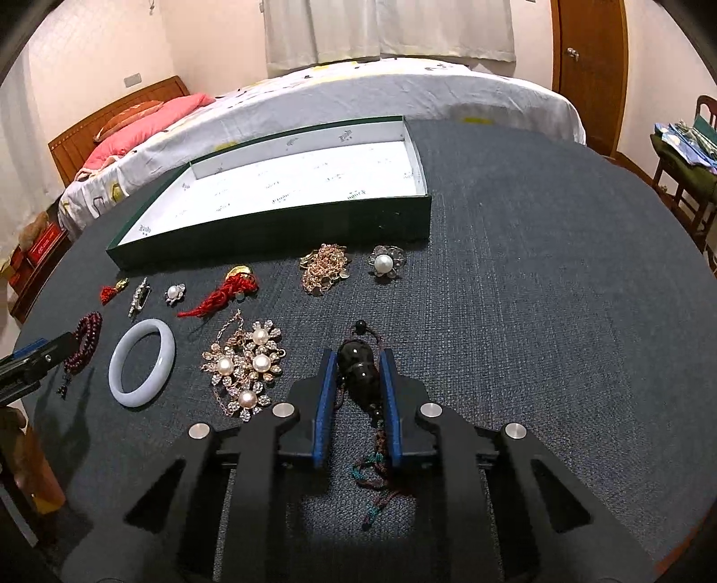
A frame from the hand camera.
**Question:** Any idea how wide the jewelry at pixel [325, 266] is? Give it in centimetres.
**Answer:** 3.2 cm

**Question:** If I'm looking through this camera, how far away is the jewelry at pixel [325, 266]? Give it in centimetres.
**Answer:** 17.2 cm

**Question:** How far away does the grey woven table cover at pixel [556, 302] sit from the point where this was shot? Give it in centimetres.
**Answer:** 13.7 cm

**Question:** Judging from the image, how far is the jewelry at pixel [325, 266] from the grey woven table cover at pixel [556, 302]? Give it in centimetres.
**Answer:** 14.8 cm

